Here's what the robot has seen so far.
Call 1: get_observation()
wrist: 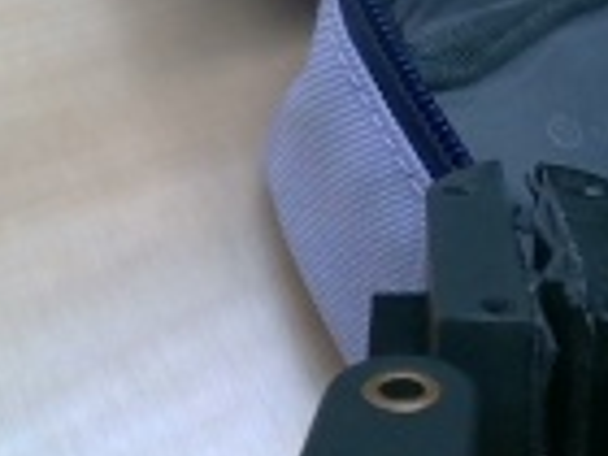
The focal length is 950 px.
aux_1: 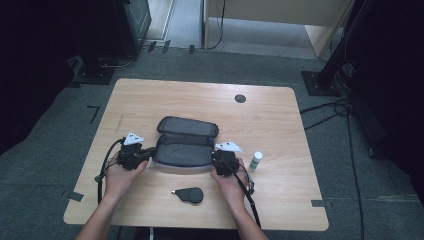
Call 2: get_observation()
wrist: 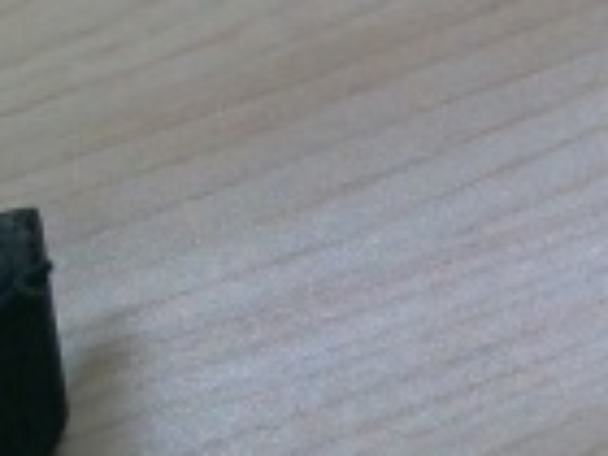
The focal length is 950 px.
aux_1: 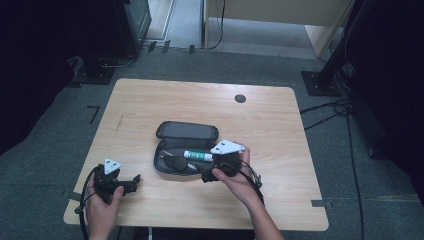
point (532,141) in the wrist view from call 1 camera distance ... 156mm
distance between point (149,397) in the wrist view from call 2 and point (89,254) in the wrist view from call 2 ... 18mm
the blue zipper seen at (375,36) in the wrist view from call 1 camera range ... 110mm
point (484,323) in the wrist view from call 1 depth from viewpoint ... 75mm
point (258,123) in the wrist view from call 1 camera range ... 166mm
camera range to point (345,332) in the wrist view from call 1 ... 135mm
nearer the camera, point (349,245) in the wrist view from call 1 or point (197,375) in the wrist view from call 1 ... point (349,245) in the wrist view from call 1
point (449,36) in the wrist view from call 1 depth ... 162mm
